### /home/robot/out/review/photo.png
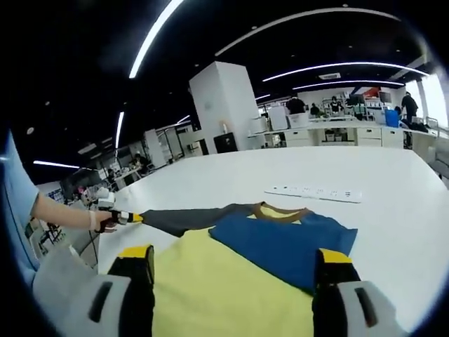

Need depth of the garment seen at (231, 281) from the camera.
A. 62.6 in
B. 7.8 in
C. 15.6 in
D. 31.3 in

B

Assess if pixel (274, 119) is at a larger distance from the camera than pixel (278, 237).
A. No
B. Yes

B

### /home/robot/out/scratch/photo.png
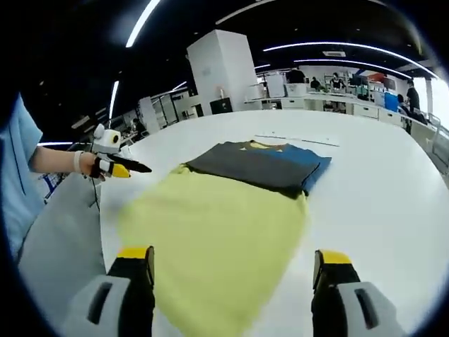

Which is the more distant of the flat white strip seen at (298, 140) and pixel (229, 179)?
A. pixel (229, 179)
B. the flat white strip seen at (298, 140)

B

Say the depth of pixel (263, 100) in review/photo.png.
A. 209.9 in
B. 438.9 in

A

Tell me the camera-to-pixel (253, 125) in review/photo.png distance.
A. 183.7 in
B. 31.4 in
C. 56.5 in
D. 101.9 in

D

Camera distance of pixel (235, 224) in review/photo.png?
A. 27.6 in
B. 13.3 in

B

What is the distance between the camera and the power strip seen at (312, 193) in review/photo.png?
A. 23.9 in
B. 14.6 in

B

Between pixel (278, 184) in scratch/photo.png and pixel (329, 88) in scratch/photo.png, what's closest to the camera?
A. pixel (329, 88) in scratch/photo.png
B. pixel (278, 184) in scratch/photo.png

B

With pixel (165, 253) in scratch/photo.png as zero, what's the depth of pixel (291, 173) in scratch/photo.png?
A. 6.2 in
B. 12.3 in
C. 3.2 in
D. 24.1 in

C

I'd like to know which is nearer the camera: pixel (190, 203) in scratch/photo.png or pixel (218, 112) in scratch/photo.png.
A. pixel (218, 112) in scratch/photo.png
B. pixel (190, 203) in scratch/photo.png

B

